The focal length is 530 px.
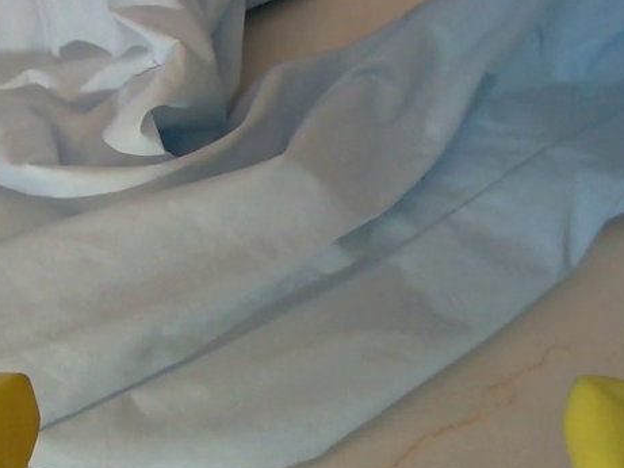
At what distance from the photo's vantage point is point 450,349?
202 mm

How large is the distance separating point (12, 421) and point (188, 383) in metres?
0.101

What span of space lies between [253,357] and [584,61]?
0.652 feet

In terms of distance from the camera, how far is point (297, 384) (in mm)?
199

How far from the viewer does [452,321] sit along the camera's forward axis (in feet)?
0.682

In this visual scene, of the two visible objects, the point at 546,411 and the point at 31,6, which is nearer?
the point at 546,411

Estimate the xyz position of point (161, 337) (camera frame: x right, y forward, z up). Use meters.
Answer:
(-0.051, 0.179, -0.035)

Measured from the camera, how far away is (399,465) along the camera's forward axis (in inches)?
7.15

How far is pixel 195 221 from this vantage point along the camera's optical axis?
0.184m

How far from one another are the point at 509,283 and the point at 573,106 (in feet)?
0.291

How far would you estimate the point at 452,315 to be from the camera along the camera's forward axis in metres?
0.209

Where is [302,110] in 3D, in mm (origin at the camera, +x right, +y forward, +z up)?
(-4, 227, 53)

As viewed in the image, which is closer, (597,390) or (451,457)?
(597,390)

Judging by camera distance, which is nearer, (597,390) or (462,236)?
(597,390)

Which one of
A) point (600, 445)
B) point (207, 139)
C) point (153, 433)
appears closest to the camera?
point (600, 445)

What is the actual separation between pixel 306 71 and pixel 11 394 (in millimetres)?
187

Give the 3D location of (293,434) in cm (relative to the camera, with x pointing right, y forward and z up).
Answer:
(-0.7, 18.9, -7.1)

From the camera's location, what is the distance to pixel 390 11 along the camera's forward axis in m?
0.320

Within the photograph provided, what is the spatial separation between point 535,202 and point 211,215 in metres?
0.138

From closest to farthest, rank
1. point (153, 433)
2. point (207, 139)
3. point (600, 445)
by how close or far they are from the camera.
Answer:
point (600, 445)
point (153, 433)
point (207, 139)

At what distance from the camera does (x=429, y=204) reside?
0.730 feet

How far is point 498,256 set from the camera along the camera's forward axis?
220 mm

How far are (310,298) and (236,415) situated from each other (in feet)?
0.173
